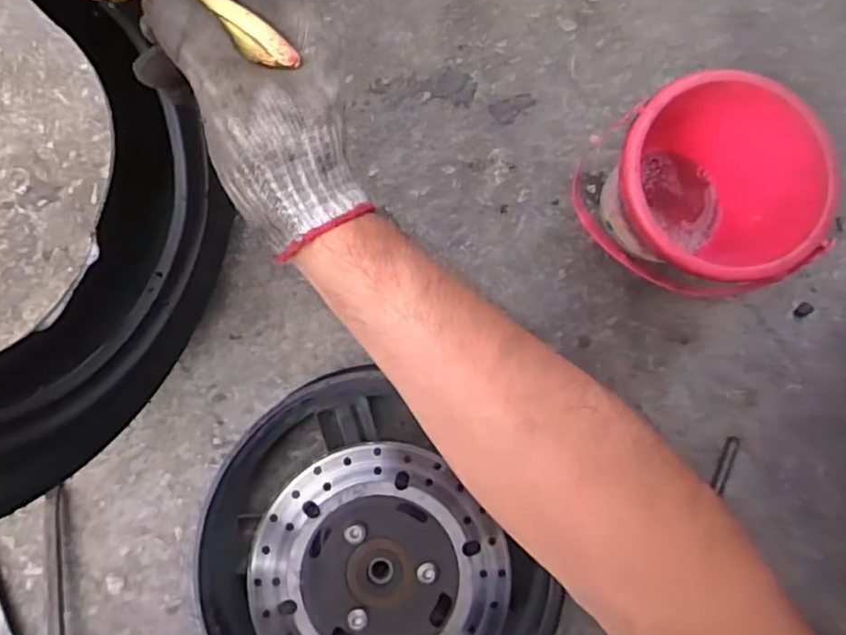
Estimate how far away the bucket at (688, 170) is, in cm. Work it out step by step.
Edges: (571, 185), (838, 185)
True size ≈ 21.1 cm
Apparent size = 838 − 571 = 267 px
Focal length ≈ 630 px
Depth = focal length × true size ÷ apparent size = 630 × 21.1 ÷ 267 = 49.8 cm
